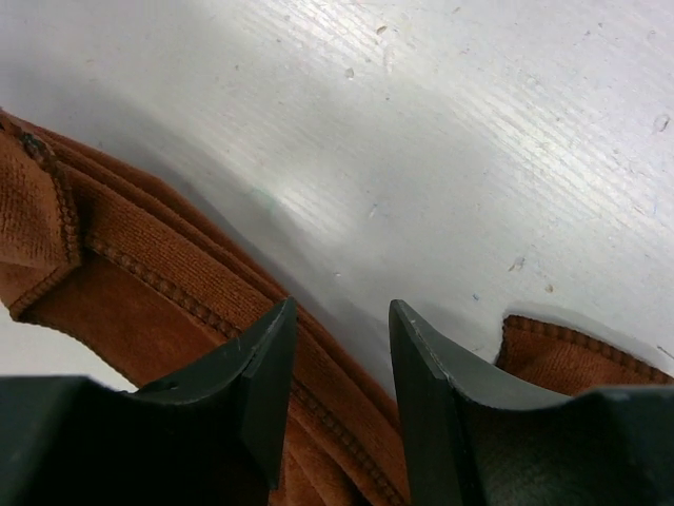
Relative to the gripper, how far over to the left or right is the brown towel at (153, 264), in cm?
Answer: About 7cm left.
